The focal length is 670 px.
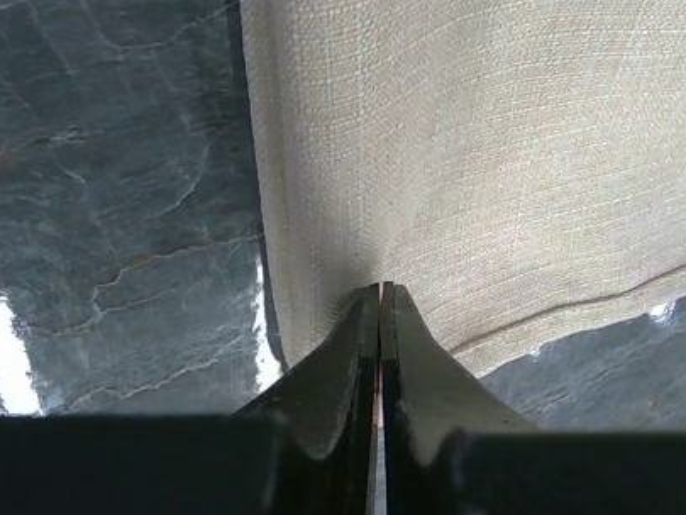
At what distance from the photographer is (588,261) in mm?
187

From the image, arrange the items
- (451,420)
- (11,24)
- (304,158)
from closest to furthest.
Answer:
(451,420) < (11,24) < (304,158)

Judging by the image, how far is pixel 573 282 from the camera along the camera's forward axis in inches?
7.47

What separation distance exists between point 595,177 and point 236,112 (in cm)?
9.5

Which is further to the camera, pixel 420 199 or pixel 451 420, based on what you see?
pixel 420 199

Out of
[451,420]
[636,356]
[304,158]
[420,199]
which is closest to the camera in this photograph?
[451,420]

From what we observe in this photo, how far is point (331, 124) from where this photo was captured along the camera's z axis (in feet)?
0.393

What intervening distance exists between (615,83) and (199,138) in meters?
0.096

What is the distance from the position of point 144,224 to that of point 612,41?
107 millimetres

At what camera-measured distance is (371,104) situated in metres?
0.121

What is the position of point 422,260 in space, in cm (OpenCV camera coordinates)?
(1.9, 0.0, 15.9)

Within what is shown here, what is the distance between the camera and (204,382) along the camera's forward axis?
167 millimetres

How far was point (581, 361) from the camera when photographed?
23.2 cm

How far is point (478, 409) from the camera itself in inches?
3.26

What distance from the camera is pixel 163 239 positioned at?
0.450ft

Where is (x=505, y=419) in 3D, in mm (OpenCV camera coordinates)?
(20, 19, 80)

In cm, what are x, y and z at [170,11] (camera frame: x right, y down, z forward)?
(-2.8, -4.1, 10.9)

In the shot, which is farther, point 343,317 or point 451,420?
point 343,317

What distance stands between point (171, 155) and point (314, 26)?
3.8cm

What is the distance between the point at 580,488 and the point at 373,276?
0.119 meters

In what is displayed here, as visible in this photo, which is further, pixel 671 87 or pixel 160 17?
pixel 671 87

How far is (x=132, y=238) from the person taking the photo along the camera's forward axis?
13.4 cm
